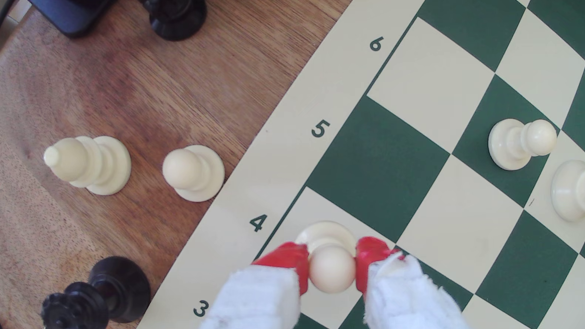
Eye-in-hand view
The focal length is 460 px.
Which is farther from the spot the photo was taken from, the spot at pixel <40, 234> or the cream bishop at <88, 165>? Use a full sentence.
Of the spot at pixel <40, 234> and the cream bishop at <88, 165>, the more remote from the camera is the spot at pixel <40, 234>.
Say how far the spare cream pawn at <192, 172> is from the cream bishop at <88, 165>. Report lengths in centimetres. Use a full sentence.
The actual distance between the spare cream pawn at <192, 172> and the cream bishop at <88, 165> is close to 3.5 centimetres.
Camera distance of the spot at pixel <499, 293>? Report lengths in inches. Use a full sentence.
The spot at pixel <499, 293> appears at a camera distance of 6.0 inches.
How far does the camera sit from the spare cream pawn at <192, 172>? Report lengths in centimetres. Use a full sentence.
Along the camera's viewing axis, the spare cream pawn at <192, 172> is 12.7 centimetres out.
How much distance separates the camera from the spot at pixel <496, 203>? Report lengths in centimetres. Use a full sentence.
The spot at pixel <496, 203> sits 15.5 centimetres from the camera.
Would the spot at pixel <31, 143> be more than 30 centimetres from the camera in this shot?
No
